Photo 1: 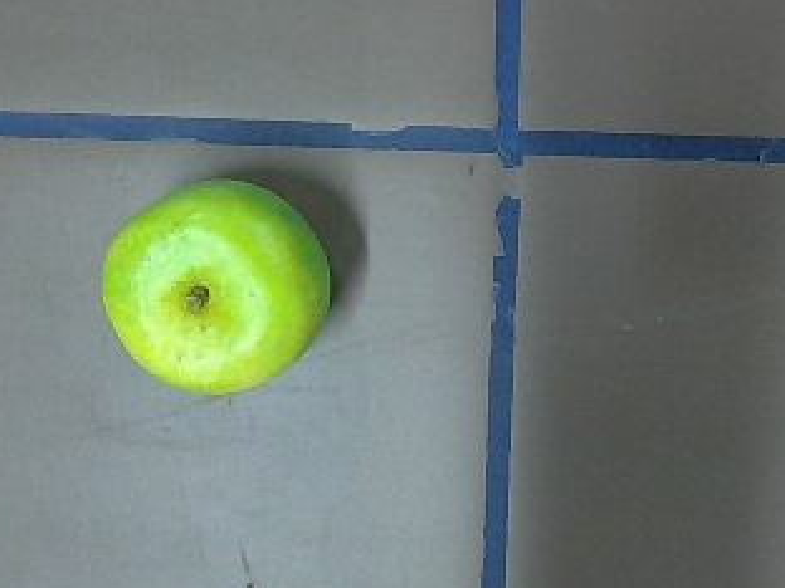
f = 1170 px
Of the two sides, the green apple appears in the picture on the left.
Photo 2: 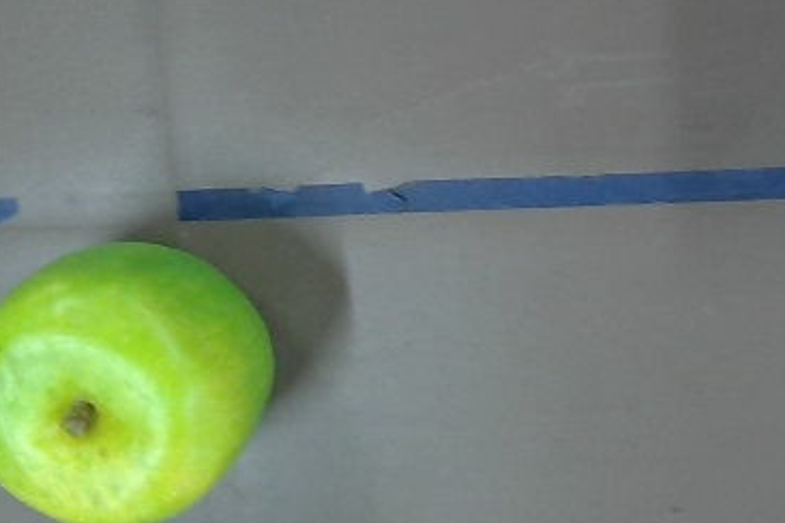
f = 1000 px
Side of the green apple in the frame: left.
